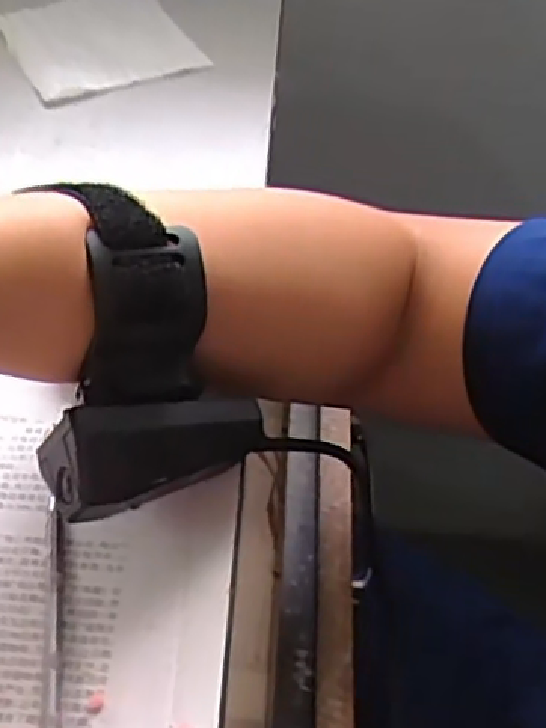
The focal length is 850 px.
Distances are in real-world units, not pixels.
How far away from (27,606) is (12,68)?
1.181 ft

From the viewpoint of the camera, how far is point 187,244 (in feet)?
0.87

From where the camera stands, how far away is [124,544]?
11.24 inches

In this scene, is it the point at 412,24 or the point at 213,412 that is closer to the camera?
the point at 213,412

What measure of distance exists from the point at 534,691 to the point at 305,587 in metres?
0.19

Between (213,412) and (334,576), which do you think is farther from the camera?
(334,576)

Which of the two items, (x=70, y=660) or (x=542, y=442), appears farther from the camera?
(x=542, y=442)

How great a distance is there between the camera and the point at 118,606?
270mm

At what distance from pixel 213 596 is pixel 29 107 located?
12.80 inches

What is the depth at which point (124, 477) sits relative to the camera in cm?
25.5

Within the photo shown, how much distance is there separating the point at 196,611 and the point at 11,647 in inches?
2.32

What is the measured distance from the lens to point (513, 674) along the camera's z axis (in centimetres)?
51.6

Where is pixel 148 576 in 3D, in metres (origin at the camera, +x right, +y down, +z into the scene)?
(-0.042, 0.071, 0.279)

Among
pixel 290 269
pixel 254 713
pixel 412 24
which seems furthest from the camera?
pixel 412 24

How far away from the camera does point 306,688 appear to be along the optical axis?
367mm

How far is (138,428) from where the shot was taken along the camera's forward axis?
259 mm

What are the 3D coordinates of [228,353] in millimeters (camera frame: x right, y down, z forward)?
(-16, -4, 298)

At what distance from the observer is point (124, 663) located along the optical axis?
0.842 ft

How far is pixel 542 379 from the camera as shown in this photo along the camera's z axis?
29.9 cm

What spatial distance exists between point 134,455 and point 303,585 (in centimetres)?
17.5

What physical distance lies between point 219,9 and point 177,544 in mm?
475

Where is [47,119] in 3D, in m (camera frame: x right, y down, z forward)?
(-0.127, -0.138, 0.471)

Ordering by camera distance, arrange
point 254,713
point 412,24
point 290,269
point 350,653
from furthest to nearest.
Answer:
point 412,24, point 254,713, point 350,653, point 290,269
